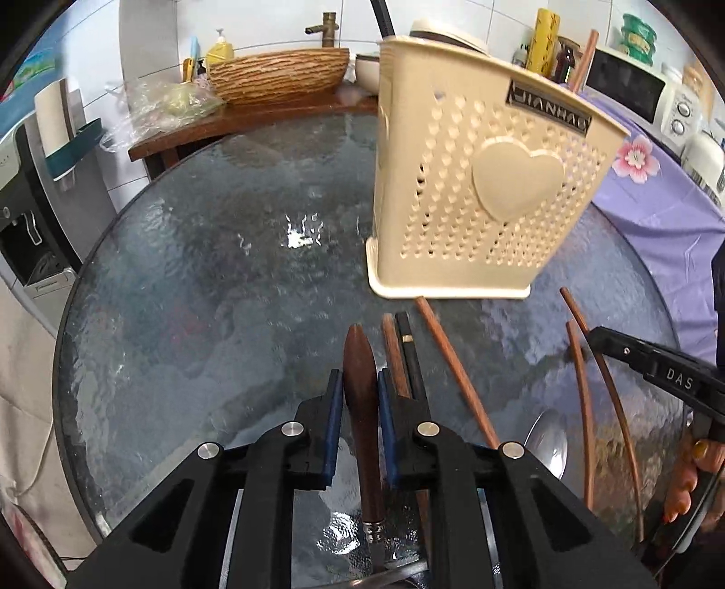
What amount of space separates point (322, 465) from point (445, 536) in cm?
3.9

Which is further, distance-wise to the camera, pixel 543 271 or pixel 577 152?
pixel 543 271

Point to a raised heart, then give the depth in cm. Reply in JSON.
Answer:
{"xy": [490, 181], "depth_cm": 11.5}

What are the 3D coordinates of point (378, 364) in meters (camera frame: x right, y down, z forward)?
(0.009, 0.035, 0.161)

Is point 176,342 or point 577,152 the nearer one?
point 577,152

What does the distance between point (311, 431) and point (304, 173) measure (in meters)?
0.295

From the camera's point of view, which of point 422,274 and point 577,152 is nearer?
point 577,152

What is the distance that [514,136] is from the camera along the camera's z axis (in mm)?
94

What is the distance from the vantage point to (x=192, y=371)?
147 mm

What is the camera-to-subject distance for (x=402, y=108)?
3.53 inches

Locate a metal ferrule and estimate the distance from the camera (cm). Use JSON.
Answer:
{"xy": [374, 532], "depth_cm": 10.0}

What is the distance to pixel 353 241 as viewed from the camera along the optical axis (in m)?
0.225

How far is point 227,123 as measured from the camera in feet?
1.549

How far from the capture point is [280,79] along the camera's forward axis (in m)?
0.449

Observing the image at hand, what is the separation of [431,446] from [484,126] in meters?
0.123

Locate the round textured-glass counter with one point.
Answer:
[181, 280]

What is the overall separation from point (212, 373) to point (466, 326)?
0.167m

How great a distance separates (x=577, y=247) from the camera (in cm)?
26.0

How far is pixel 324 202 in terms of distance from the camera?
0.259 meters

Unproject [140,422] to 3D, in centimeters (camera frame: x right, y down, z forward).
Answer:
(-13.9, 7.4, 12.1)
